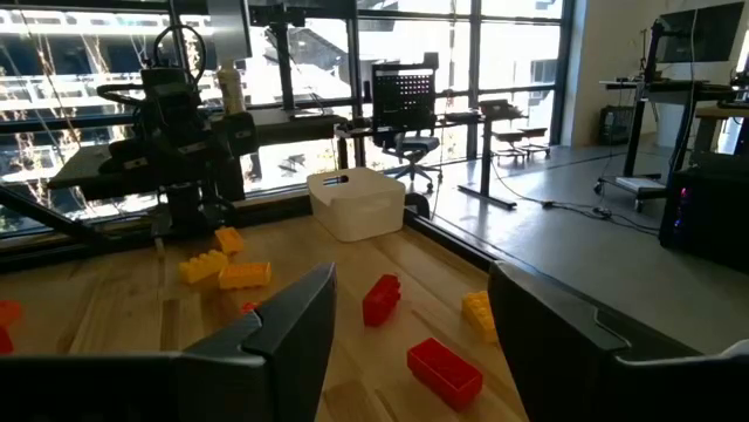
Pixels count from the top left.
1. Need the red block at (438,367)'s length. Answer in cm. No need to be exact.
about 7 centimeters
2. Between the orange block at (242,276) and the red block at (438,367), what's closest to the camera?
the red block
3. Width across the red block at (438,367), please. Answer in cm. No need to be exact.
about 4 centimeters
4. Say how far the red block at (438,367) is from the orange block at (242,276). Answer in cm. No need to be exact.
about 30 centimeters
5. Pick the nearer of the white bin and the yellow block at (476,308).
the yellow block
